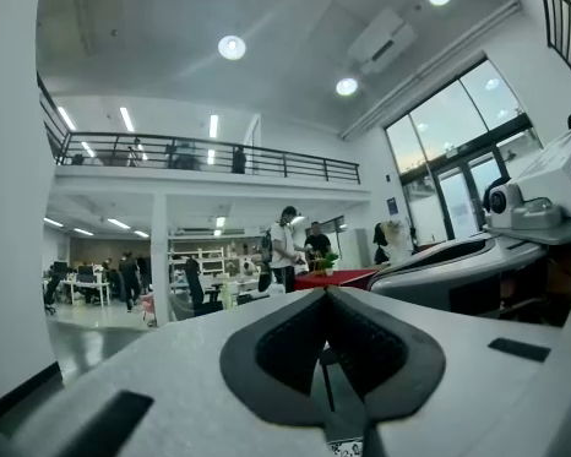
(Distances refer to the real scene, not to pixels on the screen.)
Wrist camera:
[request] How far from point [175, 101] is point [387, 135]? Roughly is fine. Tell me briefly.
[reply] They're about 6.0 m apart.
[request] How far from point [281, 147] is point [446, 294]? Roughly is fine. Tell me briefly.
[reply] They're about 4.9 m apart.
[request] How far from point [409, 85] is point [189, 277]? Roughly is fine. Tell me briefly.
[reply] They're about 6.0 m apart.
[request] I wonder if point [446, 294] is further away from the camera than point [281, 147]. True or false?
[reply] false
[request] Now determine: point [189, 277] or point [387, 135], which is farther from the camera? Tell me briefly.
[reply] The farther one is point [387, 135].
